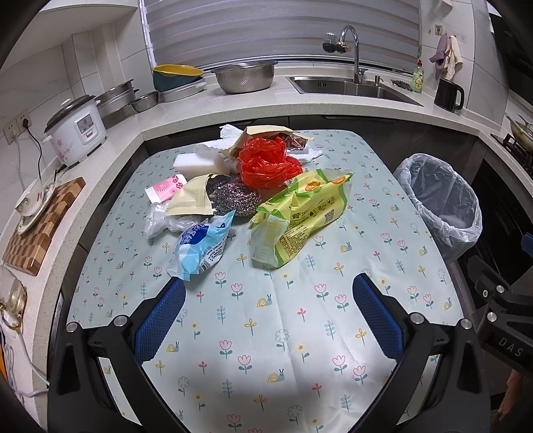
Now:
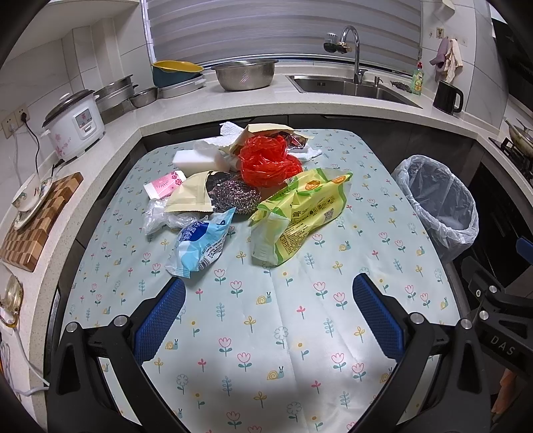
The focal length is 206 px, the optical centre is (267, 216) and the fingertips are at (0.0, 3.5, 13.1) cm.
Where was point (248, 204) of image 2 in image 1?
[248, 206]
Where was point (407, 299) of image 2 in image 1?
[410, 300]
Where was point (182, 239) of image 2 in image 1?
[182, 242]
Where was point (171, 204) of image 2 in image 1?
[172, 208]
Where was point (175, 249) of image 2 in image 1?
[175, 252]
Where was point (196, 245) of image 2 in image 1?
[196, 248]
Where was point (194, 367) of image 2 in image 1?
[195, 370]
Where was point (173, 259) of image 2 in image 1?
[174, 263]
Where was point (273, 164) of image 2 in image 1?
[273, 166]
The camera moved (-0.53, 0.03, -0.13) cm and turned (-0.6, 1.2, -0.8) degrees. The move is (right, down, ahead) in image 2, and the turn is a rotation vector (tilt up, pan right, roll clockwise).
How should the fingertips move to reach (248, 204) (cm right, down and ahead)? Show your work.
Same point in image 1: (248, 206)
Lens distortion: small
Without the rotation = (248, 206) rotated by (0.6, -1.2, 0.8) degrees = (244, 204)
Parallax in x = 244 − 248 = -4 px, too small to triangulate
Depth ≈ 31.1 cm
Right of the camera = (x − centre x) × depth ÷ focal length = (248 − 267) × 31.1 ÷ 206 = -2.9 cm
Down from the camera = (y − centre y) × depth ÷ focal length = (204 − 216) × 31.1 ÷ 206 = -1.8 cm
Offset = (right, down, depth) − fingertips = (-2.9, -1.8, 31.1) − (0.0, 3.5, 13.1) = (-2.9, -5.3, 18.0) cm
Would closing now pinch that exact spot? no
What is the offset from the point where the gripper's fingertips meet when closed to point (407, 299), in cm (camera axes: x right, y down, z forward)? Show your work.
Same point in image 1: (410, 300)
Lens distortion: too large to triangulate
Depth ≈ 21.6 cm
Right of the camera ≈ 19.3 cm
Down from the camera ≈ 11.5 cm
Offset = (right, down, depth) − fingertips = (19.3, 11.5, 21.6) − (0.0, 3.5, 13.1) = (19.3, 8.0, 8.5) cm
Would closing now pinch that exact spot? no
